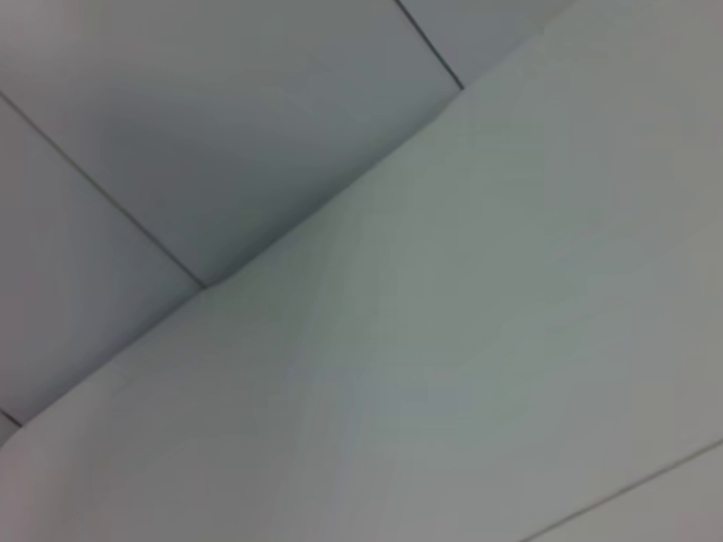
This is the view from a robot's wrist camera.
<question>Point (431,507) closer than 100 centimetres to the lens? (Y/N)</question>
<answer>Y</answer>
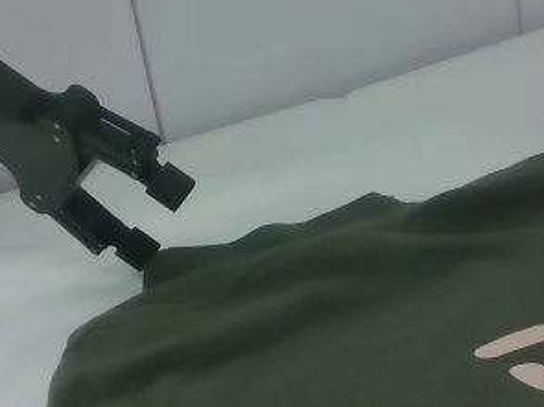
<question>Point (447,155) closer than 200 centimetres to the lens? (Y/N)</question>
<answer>Y</answer>
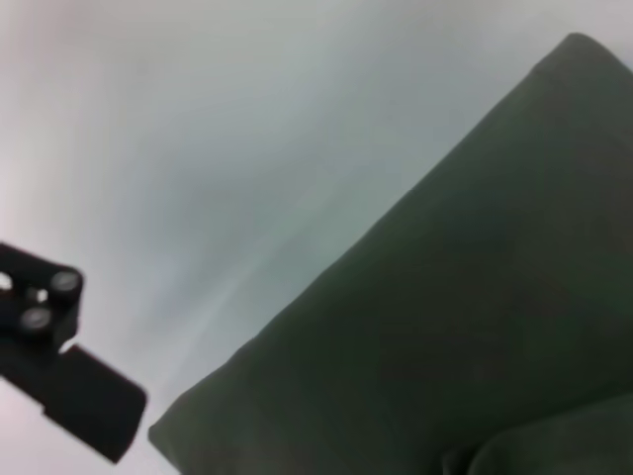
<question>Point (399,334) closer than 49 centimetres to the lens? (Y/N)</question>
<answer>Y</answer>
